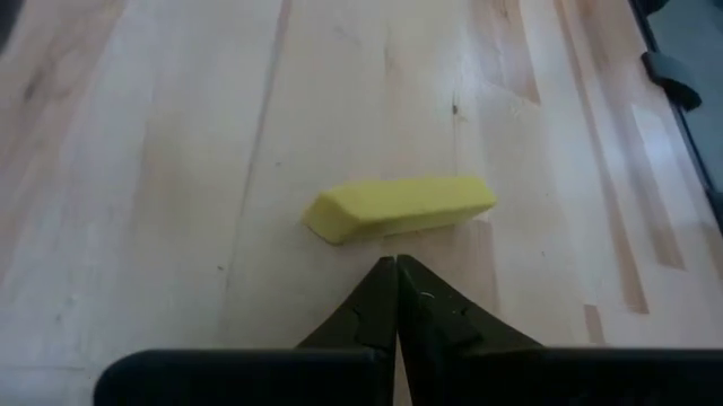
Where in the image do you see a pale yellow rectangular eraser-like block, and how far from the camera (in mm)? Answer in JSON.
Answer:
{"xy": [401, 209], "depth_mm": 105}

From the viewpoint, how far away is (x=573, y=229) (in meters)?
0.165

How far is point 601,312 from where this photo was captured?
15.2 centimetres

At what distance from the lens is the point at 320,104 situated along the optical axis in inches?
5.16

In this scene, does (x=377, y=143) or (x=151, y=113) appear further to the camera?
(x=377, y=143)

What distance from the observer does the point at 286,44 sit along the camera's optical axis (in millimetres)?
134

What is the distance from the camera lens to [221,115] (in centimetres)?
11.3

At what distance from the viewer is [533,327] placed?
0.134 m

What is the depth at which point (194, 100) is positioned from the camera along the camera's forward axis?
11.1 centimetres

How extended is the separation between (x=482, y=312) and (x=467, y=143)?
101 millimetres

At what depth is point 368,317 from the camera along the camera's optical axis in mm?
67

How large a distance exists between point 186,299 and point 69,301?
2.4cm

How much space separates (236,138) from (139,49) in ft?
0.128

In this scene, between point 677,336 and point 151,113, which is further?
point 677,336

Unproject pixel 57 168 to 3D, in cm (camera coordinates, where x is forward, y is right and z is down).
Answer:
(8.8, -7.5, -0.9)

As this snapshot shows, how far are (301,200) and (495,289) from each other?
7.7 cm

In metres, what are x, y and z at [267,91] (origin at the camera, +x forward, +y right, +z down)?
(0.123, -0.033, -0.039)

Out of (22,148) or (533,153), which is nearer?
(22,148)
